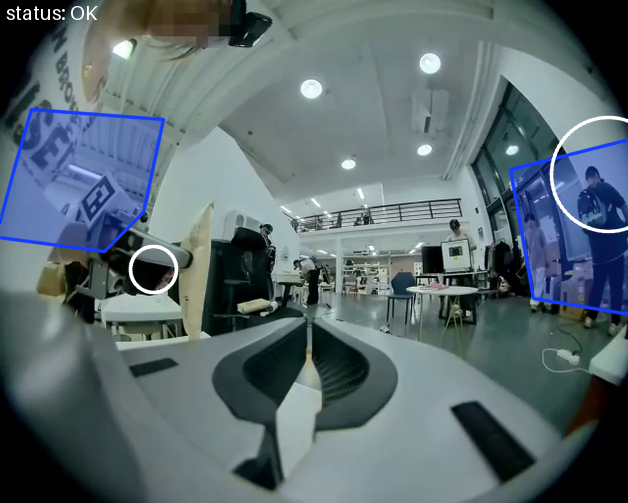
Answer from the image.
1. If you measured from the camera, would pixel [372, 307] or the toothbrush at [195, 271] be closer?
the toothbrush at [195, 271]
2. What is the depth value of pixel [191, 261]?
~0.16 metres
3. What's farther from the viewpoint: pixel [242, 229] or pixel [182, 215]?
pixel [182, 215]
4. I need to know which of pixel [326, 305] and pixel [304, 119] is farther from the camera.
pixel [304, 119]
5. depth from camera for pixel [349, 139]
~4.84 metres
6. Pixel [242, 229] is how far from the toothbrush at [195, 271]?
~1.34 metres
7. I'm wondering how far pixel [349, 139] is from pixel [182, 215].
~5.83 metres
